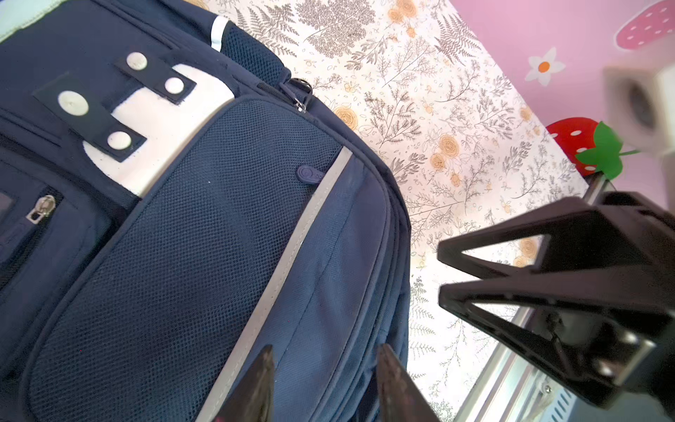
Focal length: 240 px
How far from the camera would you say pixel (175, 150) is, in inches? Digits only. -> 7.0
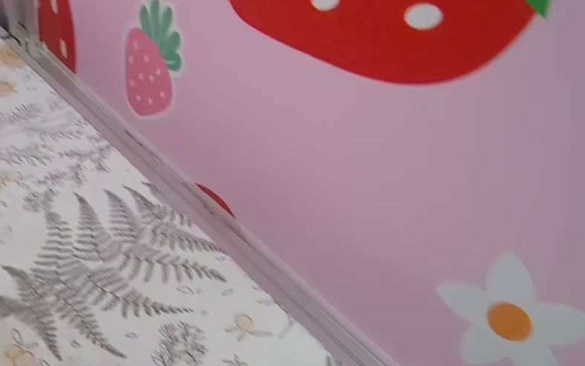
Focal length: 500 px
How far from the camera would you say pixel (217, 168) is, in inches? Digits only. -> 14.0
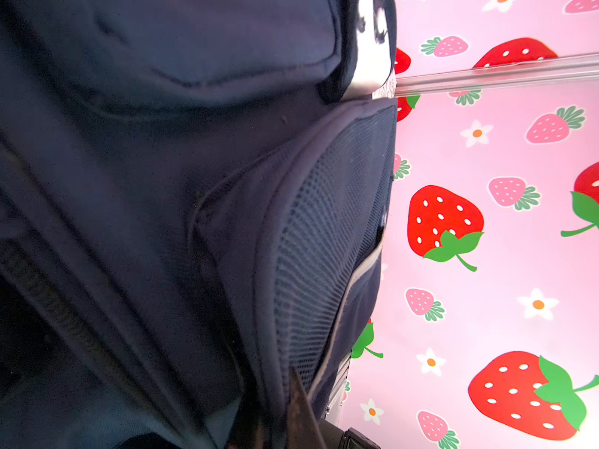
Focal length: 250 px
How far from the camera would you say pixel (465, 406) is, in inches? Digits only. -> 25.0
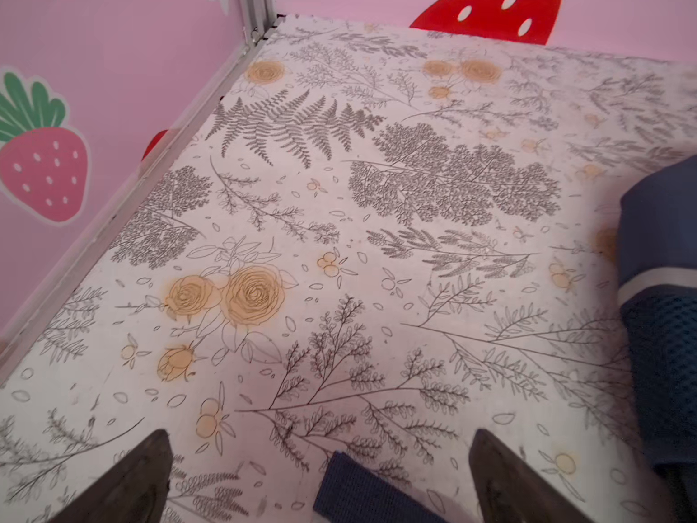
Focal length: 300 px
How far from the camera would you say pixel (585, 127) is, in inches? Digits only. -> 10.9
